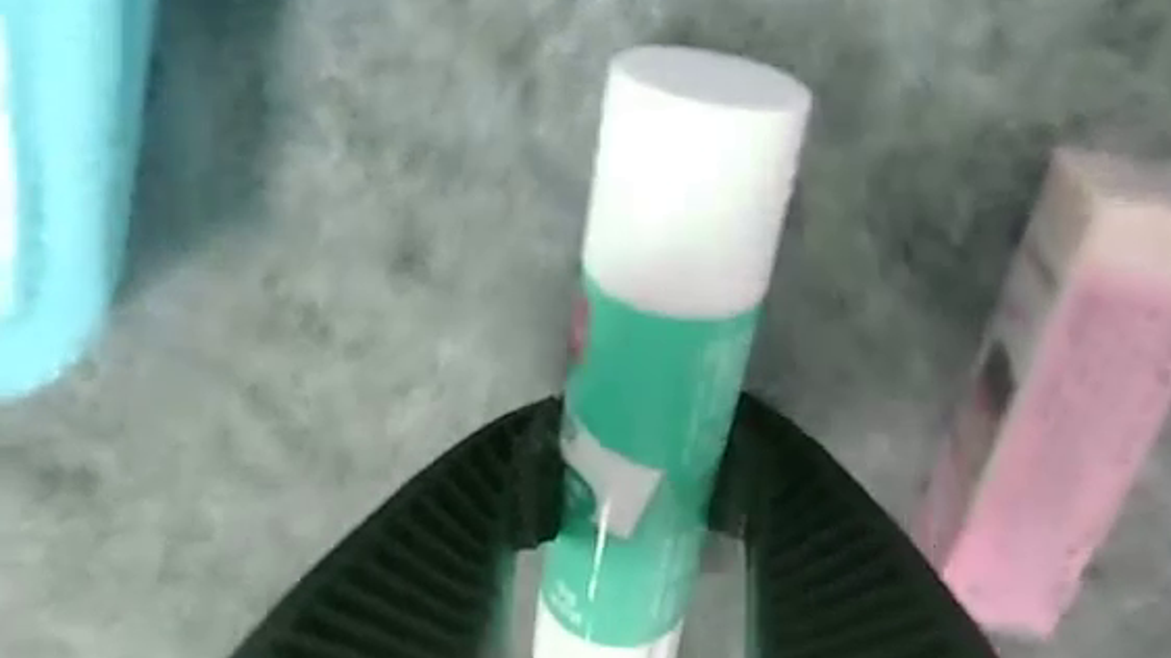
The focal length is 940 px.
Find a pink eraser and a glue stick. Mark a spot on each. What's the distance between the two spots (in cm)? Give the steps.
Pink eraser: at (1132, 250), depth ≈ 9.6 cm
Glue stick: at (701, 134), depth ≈ 8.6 cm
Gap across the image ≈ 4.5 cm
Depth gap = 9.6 - 8.6 = 1.0 cm
Total distance = √(gap across the image² + depth gap²) = √(4.5² + 1.0²) = 4.6 cm
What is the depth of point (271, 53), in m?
0.107
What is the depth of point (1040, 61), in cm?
10.4
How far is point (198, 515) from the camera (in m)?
0.140
